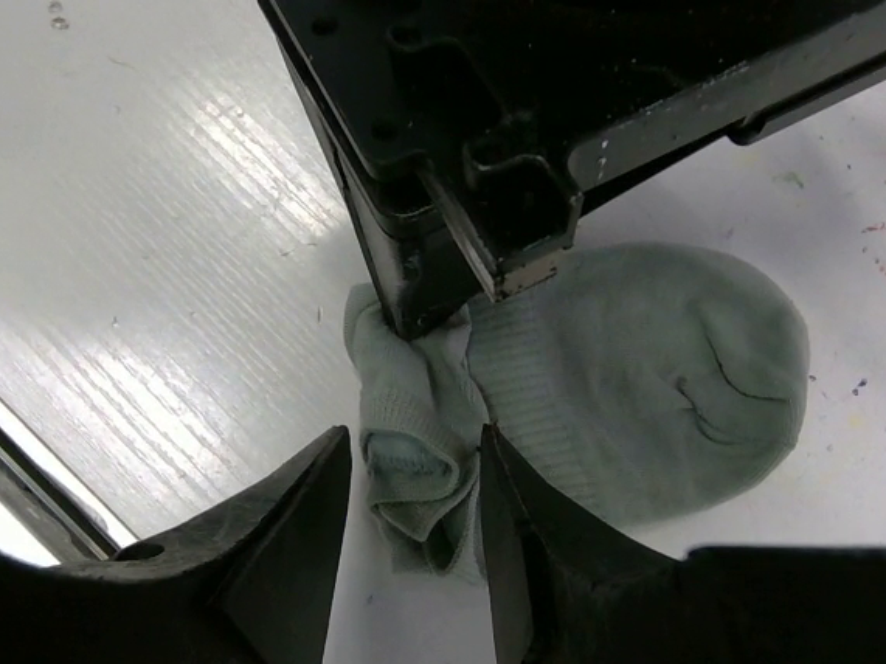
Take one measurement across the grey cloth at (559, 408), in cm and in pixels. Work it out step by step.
Actual size: about 12.1 cm
Opposite edges: (362, 442), (807, 366)
Size in the image = sqrt((807 - 362)^2 + (442 - 366)^2) = 451 px
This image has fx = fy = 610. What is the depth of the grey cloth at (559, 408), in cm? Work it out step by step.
Distance = focal length * actual size / size in the image = 610 * 12.1 / 451 = 16.4 cm
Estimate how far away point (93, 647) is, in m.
0.048
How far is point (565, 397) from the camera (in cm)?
16.9
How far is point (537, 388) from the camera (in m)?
0.167
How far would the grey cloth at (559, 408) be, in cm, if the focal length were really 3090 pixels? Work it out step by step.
Distance = focal length * actual size / size in the image = 3090 * 12.1 / 451 = 82.9 cm
